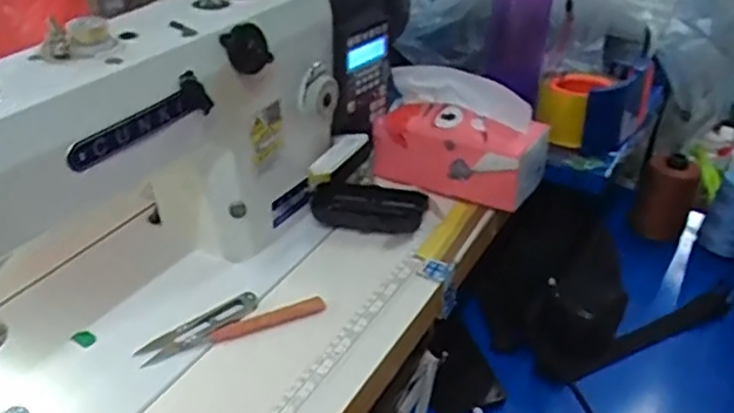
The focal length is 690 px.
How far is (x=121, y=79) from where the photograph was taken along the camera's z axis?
0.454 meters

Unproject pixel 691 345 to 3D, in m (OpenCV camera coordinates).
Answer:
(0.379, 0.162, 0.802)

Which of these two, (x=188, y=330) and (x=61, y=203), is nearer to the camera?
(x=61, y=203)

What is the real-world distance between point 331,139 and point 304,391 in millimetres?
274

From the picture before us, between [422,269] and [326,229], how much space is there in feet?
0.361

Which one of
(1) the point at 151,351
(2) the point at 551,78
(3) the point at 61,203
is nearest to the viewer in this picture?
(3) the point at 61,203

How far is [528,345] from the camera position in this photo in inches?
30.69

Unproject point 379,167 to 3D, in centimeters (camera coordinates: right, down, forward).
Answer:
(1.3, -4.2, 74.2)

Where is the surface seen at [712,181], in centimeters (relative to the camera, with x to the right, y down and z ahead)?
(57.7, -4.2, 114.8)

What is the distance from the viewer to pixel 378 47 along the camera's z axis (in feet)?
2.279

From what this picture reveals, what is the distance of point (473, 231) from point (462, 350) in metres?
0.124

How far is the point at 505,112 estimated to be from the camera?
2.254ft

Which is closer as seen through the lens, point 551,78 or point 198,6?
point 198,6

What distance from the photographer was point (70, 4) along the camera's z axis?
2.522 feet

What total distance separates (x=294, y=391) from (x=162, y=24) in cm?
28.6

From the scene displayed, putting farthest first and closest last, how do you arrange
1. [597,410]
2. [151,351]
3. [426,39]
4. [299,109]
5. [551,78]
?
1. [426,39]
2. [551,78]
3. [597,410]
4. [299,109]
5. [151,351]

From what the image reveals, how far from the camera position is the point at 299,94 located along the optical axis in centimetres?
61.0

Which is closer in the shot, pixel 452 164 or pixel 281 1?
pixel 281 1

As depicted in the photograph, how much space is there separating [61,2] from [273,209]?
0.357 m

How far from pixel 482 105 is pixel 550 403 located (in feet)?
1.034

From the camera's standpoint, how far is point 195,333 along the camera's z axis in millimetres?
549

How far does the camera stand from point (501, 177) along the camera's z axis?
2.178ft

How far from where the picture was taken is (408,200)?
2.218 feet
